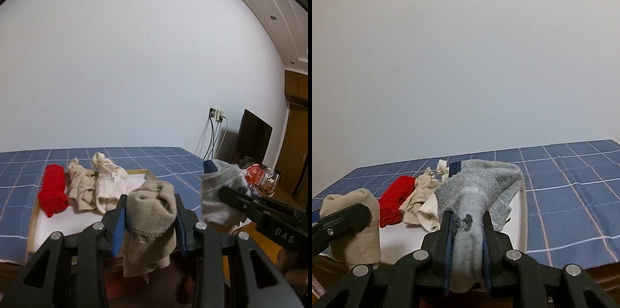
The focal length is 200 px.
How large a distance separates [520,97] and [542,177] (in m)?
0.352

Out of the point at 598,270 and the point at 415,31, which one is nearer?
the point at 598,270

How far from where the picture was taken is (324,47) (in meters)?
0.705

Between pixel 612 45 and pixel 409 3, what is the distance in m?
0.844

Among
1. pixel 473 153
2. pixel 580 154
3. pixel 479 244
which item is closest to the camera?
pixel 479 244

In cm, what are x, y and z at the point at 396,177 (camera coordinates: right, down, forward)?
(-24.6, 8.2, 66.9)

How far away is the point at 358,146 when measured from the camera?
2.816 feet

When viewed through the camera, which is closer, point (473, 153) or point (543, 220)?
point (543, 220)

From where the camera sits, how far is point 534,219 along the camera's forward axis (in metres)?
0.313

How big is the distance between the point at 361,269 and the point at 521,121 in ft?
2.364

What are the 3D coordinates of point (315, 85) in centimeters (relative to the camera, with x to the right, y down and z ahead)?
(-79.9, -37.8, 78.1)

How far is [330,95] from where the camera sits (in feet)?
2.591

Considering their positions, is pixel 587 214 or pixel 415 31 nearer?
pixel 587 214

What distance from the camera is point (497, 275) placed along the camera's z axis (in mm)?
66

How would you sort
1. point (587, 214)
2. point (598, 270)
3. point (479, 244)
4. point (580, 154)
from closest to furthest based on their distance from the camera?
1. point (479, 244)
2. point (598, 270)
3. point (587, 214)
4. point (580, 154)

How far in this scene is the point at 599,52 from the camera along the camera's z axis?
57.6cm

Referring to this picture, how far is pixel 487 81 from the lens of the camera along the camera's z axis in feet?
2.254

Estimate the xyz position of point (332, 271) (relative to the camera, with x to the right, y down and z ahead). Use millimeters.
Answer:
(-259, 223, 267)

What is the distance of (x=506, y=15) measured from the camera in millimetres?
589

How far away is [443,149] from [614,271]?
2.344 feet

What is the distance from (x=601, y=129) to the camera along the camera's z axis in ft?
2.198

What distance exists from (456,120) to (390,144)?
0.320m

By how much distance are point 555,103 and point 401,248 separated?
681mm
